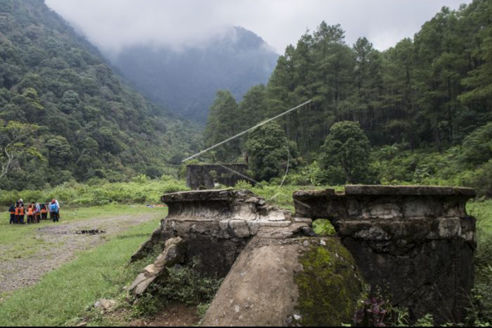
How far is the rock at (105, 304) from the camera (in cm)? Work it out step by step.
Opposite edges: (93, 303), (116, 305)
Actual span ≈ 29.0 cm
Apparent span = sqrt((116 - 93)^2 + (305 - 303)^2) = 23 px
Focal length ≈ 320 px
Distance from the camera = focal length * actual span / apparent span = 320 * 29.0 / 23 = 403.5 cm
